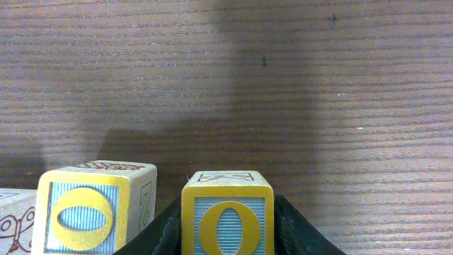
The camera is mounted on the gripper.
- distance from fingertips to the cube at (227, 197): 0.9 inches.
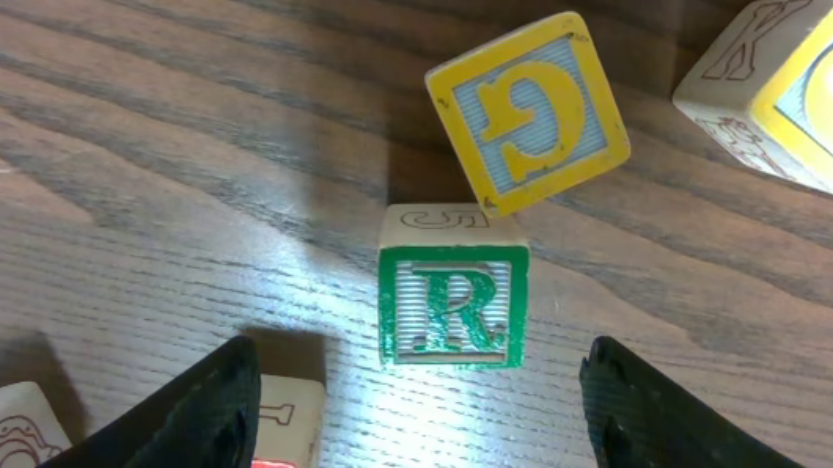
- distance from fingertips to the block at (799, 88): 3.4 inches.
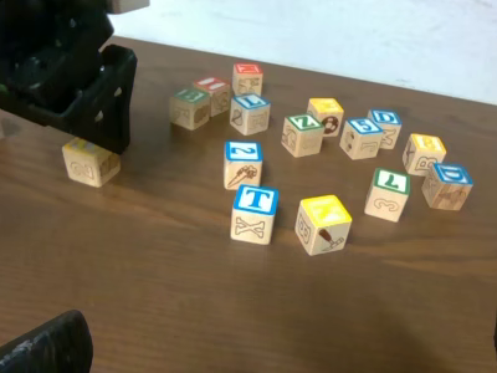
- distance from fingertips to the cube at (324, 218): 7.6 inches.
